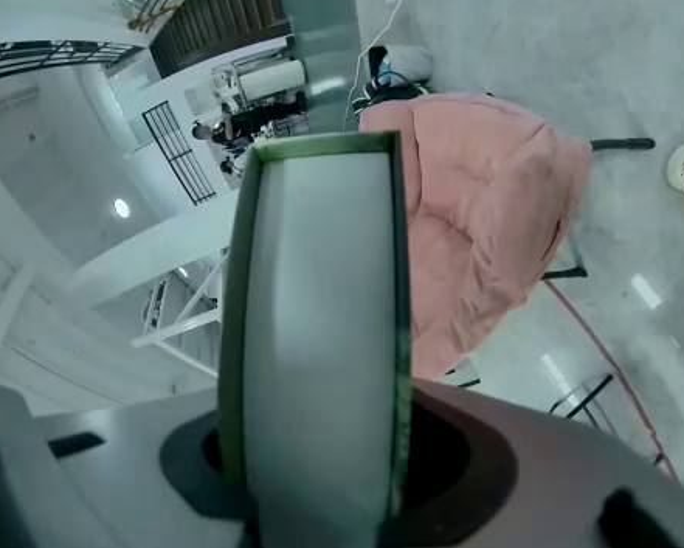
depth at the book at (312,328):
7 cm.
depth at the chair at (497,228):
33 cm.
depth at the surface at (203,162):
555 cm.
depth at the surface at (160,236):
125 cm.
